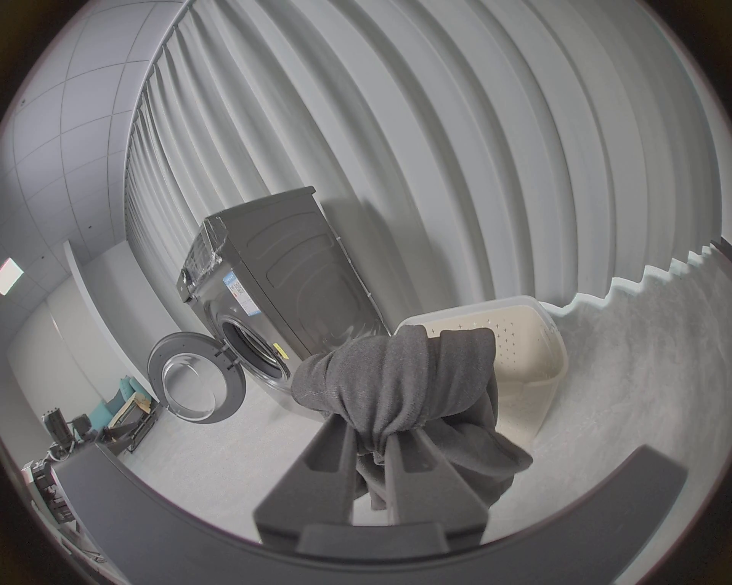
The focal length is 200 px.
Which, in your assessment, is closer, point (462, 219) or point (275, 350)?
point (275, 350)

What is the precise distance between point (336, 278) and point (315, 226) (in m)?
0.190

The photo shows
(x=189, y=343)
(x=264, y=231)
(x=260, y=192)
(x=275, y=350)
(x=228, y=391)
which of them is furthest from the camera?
(x=260, y=192)

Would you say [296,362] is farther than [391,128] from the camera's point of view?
No

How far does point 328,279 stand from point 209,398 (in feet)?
2.559

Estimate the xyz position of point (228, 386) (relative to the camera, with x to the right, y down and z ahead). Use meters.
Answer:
(-0.611, 0.422, 0.712)

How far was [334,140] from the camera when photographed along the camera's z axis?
664 millimetres

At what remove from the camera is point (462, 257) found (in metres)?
0.727

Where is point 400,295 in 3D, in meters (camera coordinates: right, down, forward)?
(0.167, 0.018, 0.972)

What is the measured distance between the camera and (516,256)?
2.019 feet

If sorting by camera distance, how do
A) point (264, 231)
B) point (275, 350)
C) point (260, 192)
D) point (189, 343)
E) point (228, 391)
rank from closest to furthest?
point (264, 231), point (275, 350), point (189, 343), point (228, 391), point (260, 192)

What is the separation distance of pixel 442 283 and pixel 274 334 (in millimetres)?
722

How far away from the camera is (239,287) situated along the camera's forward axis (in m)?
0.400

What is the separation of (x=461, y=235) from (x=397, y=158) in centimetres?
38.2

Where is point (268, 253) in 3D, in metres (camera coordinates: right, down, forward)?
(-0.243, -0.094, 0.454)

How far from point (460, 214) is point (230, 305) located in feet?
2.582

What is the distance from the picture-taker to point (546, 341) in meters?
0.337

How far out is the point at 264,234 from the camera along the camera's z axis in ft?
1.493

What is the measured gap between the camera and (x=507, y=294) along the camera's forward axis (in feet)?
2.413

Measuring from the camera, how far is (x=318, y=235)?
24.54 inches

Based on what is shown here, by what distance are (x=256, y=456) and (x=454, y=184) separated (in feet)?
4.878

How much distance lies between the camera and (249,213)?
0.425 metres

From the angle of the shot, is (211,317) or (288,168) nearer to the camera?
(211,317)
